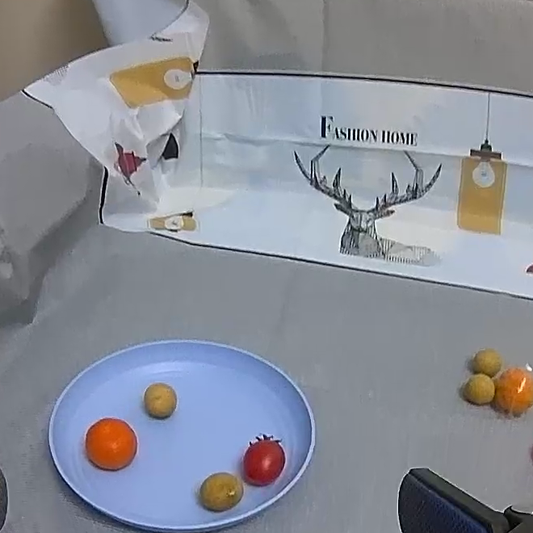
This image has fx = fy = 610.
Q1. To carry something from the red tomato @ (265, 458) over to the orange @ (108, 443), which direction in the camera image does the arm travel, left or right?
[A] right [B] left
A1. [B] left

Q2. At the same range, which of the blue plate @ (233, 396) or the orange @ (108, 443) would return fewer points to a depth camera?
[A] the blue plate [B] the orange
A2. [B] the orange

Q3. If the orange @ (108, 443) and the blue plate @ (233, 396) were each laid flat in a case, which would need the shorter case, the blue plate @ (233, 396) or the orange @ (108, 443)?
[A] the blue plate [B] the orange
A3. [B] the orange

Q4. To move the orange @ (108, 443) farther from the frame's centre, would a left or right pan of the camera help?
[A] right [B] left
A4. [A] right

